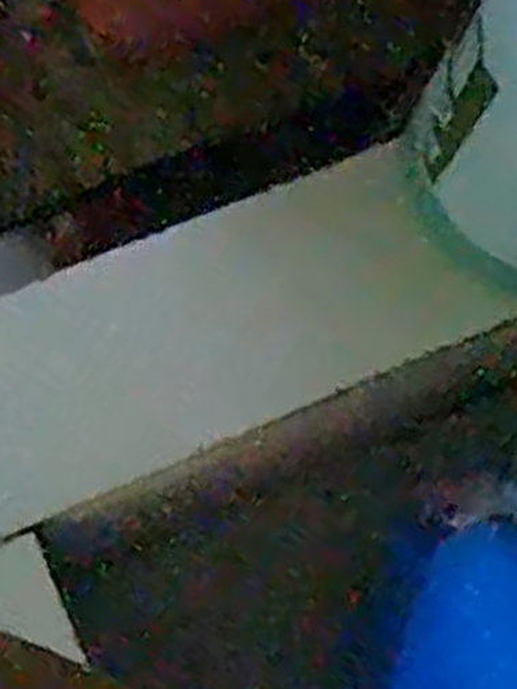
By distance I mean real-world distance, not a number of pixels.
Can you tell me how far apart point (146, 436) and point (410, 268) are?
7.31 inches

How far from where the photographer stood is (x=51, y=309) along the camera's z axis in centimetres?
62.2

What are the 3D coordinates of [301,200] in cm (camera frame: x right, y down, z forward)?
(2.4, -8.3, 63.5)

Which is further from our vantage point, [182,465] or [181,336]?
[181,336]

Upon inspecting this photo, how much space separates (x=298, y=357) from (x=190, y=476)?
0.118 meters

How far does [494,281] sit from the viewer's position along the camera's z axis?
25.31 inches

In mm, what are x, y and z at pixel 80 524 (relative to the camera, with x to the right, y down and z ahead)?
(-93, 94, 565)

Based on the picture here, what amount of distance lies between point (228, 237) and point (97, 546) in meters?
0.193

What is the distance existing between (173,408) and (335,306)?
0.115m

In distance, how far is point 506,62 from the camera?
0.475m

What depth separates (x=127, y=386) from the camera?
25.63 inches

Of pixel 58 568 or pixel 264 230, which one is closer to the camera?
pixel 58 568

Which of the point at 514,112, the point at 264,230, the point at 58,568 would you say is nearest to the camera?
the point at 514,112

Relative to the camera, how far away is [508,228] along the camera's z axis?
52.0cm

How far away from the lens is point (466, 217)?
527 millimetres

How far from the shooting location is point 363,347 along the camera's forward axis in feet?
2.168

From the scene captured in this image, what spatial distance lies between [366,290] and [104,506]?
8.00 inches

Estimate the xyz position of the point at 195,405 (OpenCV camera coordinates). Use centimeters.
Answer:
(-3.9, 3.7, 66.0)

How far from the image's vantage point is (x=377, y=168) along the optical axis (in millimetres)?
634

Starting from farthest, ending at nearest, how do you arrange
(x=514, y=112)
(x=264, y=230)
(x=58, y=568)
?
(x=264, y=230) → (x=58, y=568) → (x=514, y=112)

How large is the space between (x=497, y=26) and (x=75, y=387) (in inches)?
12.28

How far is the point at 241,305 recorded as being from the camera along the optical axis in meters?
0.651
